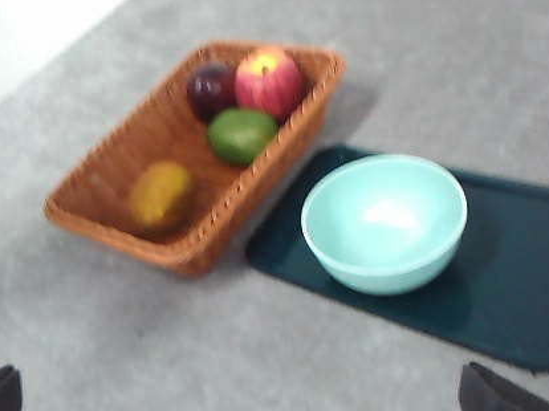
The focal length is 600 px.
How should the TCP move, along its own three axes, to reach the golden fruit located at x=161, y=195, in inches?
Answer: Left 2.8 inches, down 3.4 inches, forward 16.4 inches
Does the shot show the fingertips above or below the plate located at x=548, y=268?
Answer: Below
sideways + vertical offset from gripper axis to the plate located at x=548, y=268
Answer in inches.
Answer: Right 8.9 inches, down 4.2 inches
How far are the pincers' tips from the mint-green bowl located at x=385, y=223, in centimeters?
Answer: About 39.5 centimeters
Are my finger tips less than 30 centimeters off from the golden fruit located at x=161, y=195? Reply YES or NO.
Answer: NO
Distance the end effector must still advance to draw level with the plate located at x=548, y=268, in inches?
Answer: About 11.7 inches
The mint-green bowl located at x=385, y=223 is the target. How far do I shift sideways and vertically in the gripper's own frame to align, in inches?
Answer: Right 4.7 inches, down 3.7 inches
